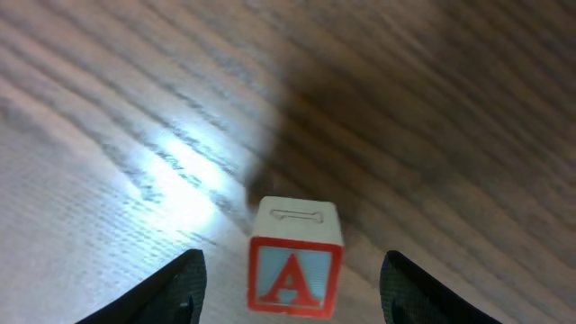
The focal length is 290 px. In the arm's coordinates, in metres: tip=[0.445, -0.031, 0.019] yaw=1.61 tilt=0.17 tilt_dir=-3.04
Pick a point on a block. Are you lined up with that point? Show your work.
Block: at (296, 266)
Where the gripper would land: (287, 265)
Error right in the picture ≈ 0.003 m
Error up in the picture ≈ 0.002 m
Picture right, in the arm's axes = (cos(yaw), sin(yaw)) = (cos(1.61), sin(1.61)) = (-0.039, 0.999)
Picture up, in the arm's axes = (-sin(yaw), cos(yaw)) = (-0.999, -0.039)
Move = error right · picture right + error up · picture up = 0.003 · (-0.039, 0.999) + 0.002 · (-0.999, -0.039) = (-0.002, 0.003) m
Goal = tip + move = (0.445, -0.031) + (-0.002, 0.003) = (0.443, -0.028) m
Length of the move = √((-0.002)² + 0.003²) = 0.004 m
Lined up (within 0.02 m)? 0.004 < 0.02, so yes
